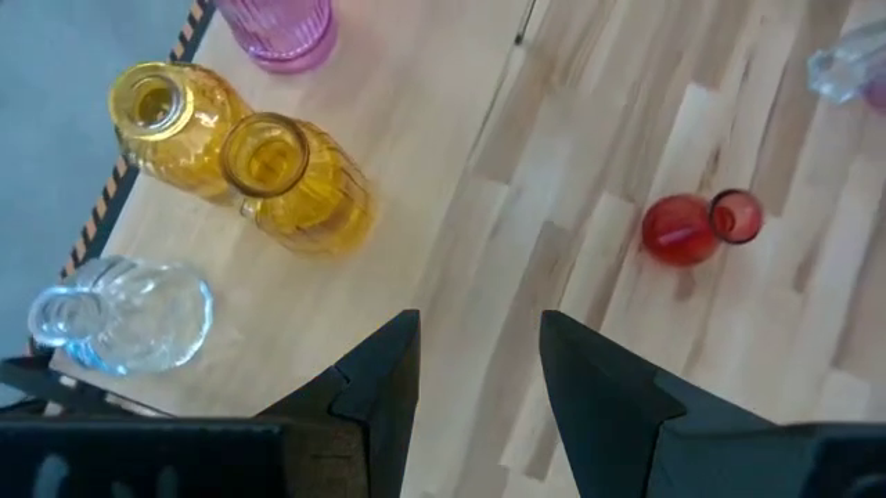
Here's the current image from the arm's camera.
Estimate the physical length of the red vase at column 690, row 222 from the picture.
3.9in

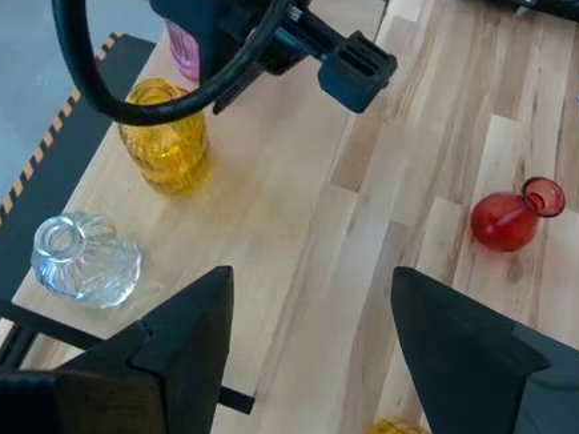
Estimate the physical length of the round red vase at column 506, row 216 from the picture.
4.0in

